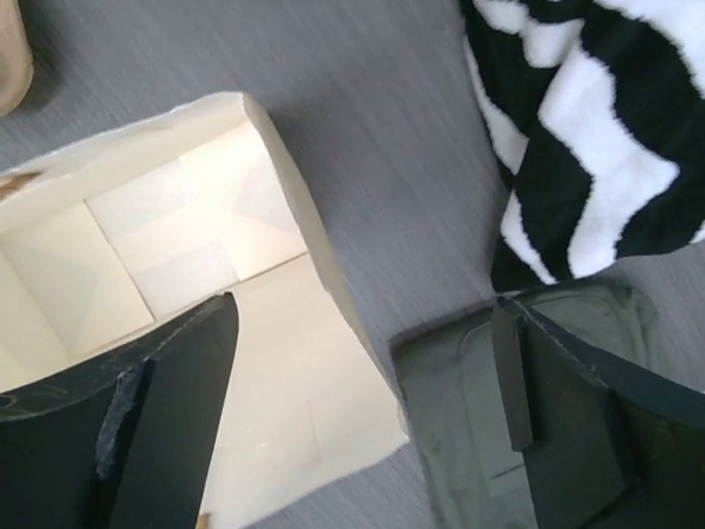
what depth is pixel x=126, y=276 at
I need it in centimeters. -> 40.7 centimeters
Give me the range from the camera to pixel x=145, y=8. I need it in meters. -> 0.363 meters
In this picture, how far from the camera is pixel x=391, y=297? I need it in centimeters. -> 44.0 centimeters
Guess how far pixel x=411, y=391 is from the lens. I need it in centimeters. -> 42.7 centimeters
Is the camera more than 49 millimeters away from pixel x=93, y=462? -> yes
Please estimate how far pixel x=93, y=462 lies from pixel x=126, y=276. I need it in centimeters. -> 35.6 centimeters
